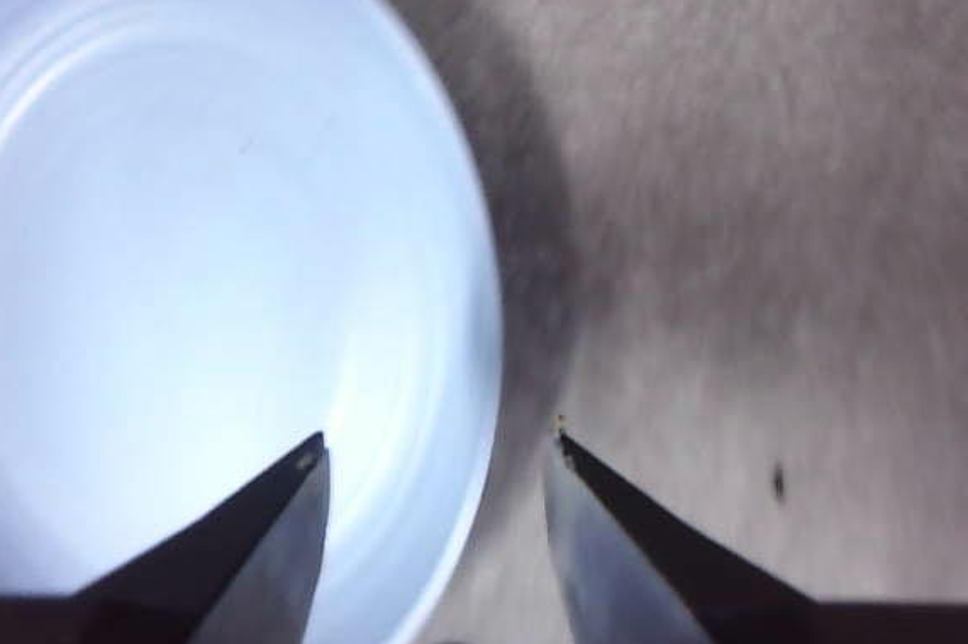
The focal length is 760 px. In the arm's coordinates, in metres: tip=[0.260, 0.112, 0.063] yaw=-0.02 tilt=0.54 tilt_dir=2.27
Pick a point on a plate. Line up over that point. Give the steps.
Plate: at (190, 243)
Going straight down, the gripper lands at: (526, 441)
Error right in the image: about -0.087 m
Error up in the image: about 0.045 m
Image right, in the arm's axes = (cos(yaw), sin(yaw)) = (cos(-0.02), sin(-0.02)) = (1.000, -0.020)
Image up, in the arm's axes = (-sin(yaw), cos(yaw)) = (0.020, 1.000)
Move = error right * image right + error up * image up = -0.087 * (1.000, -0.020) + 0.045 * (0.020, 1.000) = (-0.086, 0.047) m
New position = tip + move = (0.260, 0.112) + (-0.086, 0.047) = (0.174, 0.159) m
Length of the move = sqrt((-0.086)^2 + 0.047^2) = 0.098 m
Lined up to begin with (within 0.02 m)? 0.098 >= 0.02, so no
